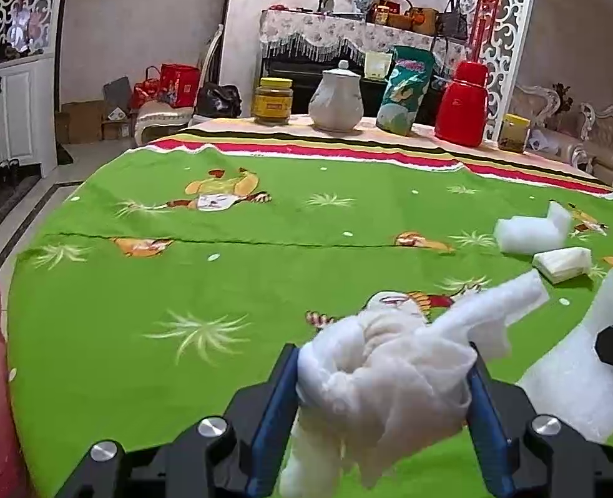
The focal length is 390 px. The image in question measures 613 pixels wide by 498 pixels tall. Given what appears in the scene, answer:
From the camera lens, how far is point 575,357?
139 millimetres

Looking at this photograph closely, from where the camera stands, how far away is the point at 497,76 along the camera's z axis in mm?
2275

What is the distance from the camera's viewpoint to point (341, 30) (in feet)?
7.598

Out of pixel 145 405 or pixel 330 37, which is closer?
pixel 145 405

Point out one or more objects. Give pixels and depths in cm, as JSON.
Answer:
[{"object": "wadded white paper towel", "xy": [389, 379], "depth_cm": 9.4}, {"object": "round tabletop", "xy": [258, 286], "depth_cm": 31.5}]

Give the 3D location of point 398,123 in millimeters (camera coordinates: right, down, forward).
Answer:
(225, -322, 923)

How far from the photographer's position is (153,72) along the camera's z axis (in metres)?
3.414

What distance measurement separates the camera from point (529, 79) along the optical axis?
9.971 ft

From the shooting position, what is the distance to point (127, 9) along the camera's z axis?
119.09 inches

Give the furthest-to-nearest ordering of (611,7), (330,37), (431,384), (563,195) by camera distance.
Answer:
(611,7)
(330,37)
(563,195)
(431,384)

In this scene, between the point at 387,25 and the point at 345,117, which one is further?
the point at 387,25

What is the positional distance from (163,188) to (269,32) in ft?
7.170

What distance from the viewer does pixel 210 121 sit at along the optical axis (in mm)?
838

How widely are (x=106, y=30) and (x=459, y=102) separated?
378.2 centimetres

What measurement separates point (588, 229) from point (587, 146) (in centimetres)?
375.2

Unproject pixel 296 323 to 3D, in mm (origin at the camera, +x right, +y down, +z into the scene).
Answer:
(-8, 54, 276)

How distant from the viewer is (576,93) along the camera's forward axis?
10.435ft

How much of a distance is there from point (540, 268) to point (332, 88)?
619mm
